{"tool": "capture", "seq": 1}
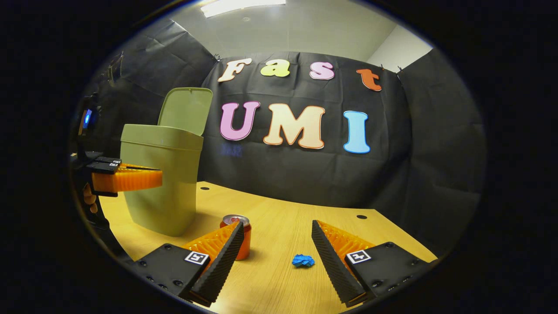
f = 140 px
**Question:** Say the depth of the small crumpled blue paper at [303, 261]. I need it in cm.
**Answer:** 24.5 cm.

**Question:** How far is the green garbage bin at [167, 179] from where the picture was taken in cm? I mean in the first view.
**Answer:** 21.6 cm.

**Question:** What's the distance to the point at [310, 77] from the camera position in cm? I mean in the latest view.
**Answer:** 74.7 cm.

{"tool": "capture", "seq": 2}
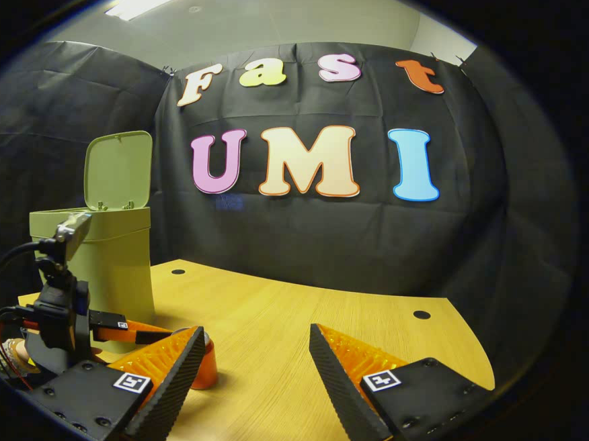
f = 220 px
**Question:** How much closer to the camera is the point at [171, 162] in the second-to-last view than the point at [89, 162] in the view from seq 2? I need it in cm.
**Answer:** 9.4 cm.

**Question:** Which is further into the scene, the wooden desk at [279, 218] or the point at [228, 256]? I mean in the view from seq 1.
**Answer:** The wooden desk at [279, 218].

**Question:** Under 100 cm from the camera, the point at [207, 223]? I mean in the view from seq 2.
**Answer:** Yes.

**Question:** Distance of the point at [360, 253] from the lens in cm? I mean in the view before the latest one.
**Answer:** 6.6 cm.

